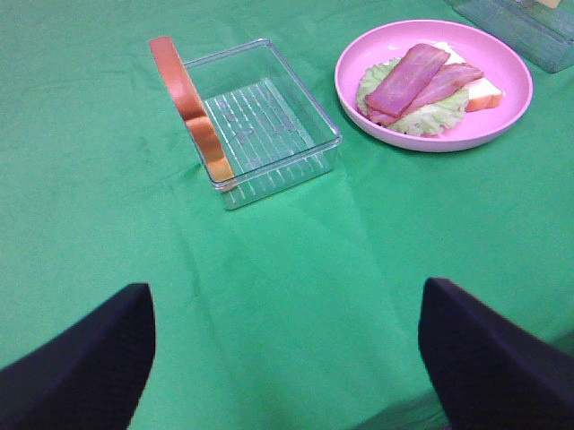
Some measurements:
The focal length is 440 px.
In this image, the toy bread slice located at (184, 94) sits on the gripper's left.
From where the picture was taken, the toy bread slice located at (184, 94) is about 36.2 centimeters away.
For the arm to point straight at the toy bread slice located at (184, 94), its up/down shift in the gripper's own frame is 2.1 centimeters up.
